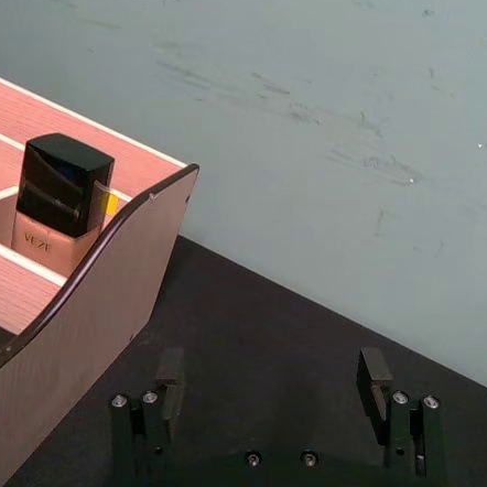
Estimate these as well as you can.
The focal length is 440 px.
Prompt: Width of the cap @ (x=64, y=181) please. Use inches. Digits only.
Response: 1.6

